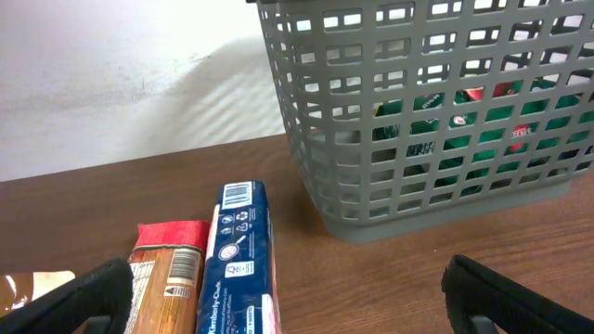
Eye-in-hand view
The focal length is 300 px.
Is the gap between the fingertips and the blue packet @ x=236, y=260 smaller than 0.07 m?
No
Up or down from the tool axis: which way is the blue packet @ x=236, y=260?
Down
